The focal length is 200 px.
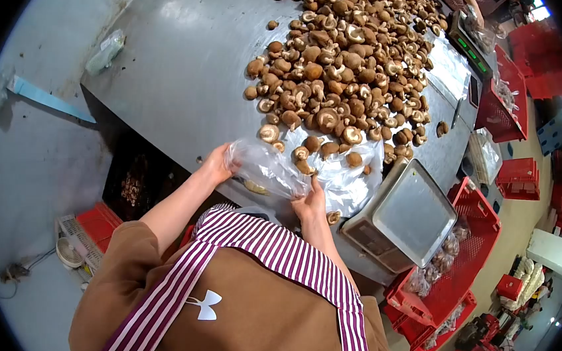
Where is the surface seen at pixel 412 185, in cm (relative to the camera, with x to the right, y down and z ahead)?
(39.1, 2.8, 51.5)

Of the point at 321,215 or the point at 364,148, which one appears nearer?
the point at 321,215

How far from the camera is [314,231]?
18.32 inches

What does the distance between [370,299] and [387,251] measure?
0.273 metres

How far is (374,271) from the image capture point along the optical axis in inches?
25.06

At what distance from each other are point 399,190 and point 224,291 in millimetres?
522

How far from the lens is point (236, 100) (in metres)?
0.599

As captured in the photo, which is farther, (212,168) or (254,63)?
(254,63)

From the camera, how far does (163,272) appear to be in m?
0.180

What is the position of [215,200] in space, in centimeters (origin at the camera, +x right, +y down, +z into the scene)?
(-23.9, 9.0, 71.5)

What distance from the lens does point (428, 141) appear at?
1.995 feet

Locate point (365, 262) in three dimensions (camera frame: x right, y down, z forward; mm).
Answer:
(302, 308, 634)

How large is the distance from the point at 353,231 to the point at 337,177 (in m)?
0.178

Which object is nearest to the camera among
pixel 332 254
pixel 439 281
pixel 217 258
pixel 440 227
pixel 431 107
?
pixel 217 258

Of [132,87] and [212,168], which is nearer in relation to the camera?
[212,168]

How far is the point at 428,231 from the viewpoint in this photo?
525mm

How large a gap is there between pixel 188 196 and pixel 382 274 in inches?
27.93

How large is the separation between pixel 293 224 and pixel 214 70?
0.577 m

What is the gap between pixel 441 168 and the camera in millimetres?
625

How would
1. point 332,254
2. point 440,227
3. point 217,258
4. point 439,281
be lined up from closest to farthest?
1. point 217,258
2. point 332,254
3. point 440,227
4. point 439,281

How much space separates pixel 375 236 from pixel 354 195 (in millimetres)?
149

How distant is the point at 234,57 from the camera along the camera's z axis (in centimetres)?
58.8

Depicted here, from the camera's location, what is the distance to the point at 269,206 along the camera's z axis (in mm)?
631
